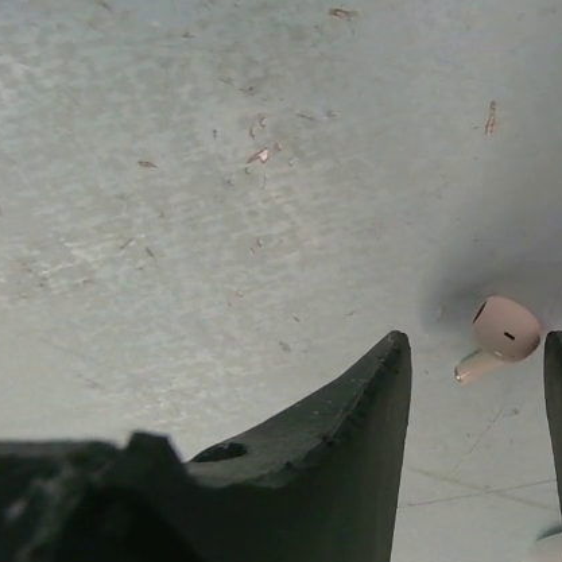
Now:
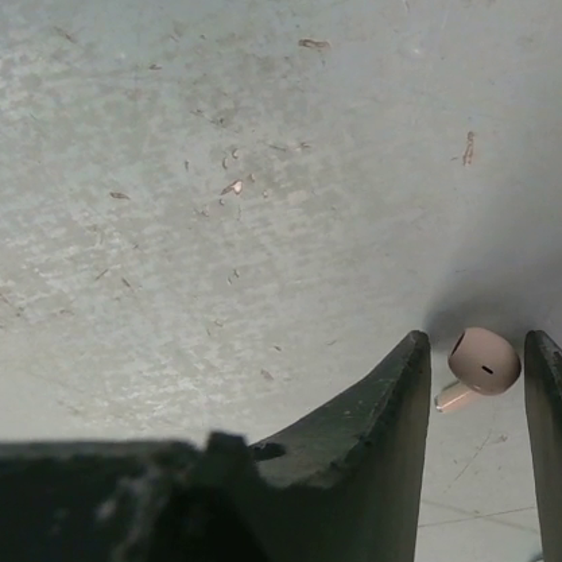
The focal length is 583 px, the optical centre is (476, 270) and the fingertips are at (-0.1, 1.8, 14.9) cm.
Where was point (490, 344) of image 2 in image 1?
[512, 311]
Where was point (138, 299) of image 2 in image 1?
[160, 269]
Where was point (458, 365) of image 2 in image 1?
[481, 331]
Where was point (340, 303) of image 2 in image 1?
[360, 273]
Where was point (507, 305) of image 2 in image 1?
[524, 274]
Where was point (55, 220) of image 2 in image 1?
[83, 188]
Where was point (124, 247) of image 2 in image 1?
[150, 216]
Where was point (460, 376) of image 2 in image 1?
[482, 343]
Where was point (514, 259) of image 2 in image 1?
[532, 228]
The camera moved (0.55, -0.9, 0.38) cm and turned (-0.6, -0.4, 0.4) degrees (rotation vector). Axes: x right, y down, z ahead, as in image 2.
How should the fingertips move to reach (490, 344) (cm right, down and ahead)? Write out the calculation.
In image 1: (512, 311)
Lens distortion: small
With the camera's turn undone = (512, 311) rotated by (0.6, 0.4, -0.4) degrees = (516, 305)
Parallax in y = 305 - 344 = -39 px
Pixels from centre = 305 - 270 = 35 px
Depth = (focal length * move down - pixels from centre * move ahead) / parallax = (583 * (-0.9) - 35 * 0.38) / (-39) = (-524.7 - 13.3) / (-39) = -538 / (-39) = 13.8 cm
Right of the camera = (x - centre x) * depth / focal length = (490 - 476) * 13.8 / 583 = 0.3 cm
Down from the camera = (y - centre y) * depth / focal length = (344 - 270) * 13.8 / 583 = 1.8 cm
Offset = (right, down, depth) - fingertips = (0.3, 1.8, 13.8) - (-0.1, 1.8, 14.9) = (0.4, 0.0, -1.1) cm
Between the fingers? yes
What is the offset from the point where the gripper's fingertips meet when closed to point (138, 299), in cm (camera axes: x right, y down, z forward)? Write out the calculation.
In image 1: (160, 269)
Lens distortion: small
With the camera's turn undone = (160, 269) rotated by (0.6, 0.4, -0.4) degrees = (165, 265)
Parallax in y = 265 - 299 = -34 px
Pixels from centre = 265 - 270 = -5 px
Depth = (focal length * move down - pixels from centre * move ahead) / parallax = (583 * (-0.9) - (-5) * 0.38) / (-34) = (-524.7 - (-1.9)) / (-34) = -522.8 / (-34) = 15.4 cm
Right of the camera = (x - centre x) * depth / focal length = (138 - 476) * 15.4 / 583 = -8.9 cm
Down from the camera = (y - centre y) * depth / focal length = (299 - 270) * 15.4 / 583 = 0.8 cm
Offset = (right, down, depth) - fingertips = (-8.9, 0.8, 15.4) - (-0.1, 1.8, 14.9) = (-8.8, -1.0, 0.5) cm
Between the fingers? no
